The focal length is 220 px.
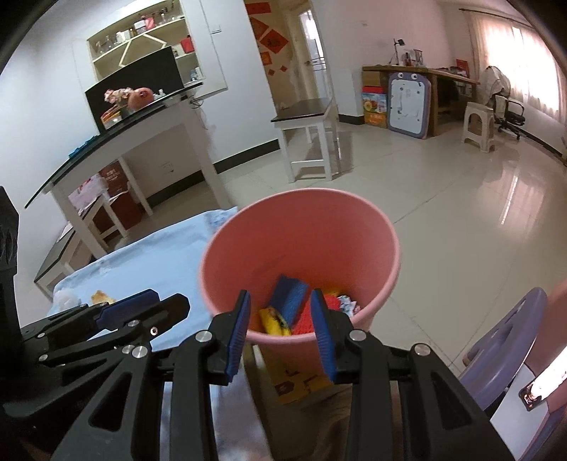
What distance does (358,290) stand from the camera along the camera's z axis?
34.7 centimetres

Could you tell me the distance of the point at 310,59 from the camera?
237.2 cm

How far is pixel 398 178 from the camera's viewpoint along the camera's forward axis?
1225mm

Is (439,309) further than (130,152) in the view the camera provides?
No

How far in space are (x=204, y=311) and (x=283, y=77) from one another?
3.501m

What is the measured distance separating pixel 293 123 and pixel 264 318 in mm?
1133

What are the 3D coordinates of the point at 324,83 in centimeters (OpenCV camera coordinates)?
(60.6, -221.9, 245.7)

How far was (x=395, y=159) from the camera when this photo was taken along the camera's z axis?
1423 mm

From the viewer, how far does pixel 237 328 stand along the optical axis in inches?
3.46

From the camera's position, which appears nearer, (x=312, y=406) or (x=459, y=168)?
(x=312, y=406)

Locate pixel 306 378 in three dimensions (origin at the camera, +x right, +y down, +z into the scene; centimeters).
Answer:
(4.2, 23.8, 32.0)

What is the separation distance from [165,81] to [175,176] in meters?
0.887

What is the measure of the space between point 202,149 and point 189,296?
635mm

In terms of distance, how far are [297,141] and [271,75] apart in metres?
1.528

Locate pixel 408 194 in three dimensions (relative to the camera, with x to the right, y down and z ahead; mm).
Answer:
(722, -261, 1076)

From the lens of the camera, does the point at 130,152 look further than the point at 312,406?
Yes

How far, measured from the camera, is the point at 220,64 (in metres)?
1.357

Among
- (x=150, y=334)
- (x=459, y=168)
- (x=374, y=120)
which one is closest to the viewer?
(x=150, y=334)

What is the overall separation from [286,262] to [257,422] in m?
0.265

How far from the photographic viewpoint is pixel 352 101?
83.55 inches

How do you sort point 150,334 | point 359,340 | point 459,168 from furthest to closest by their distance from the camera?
point 459,168
point 150,334
point 359,340

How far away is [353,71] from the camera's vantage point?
6.039 feet

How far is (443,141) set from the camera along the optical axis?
1.566 metres
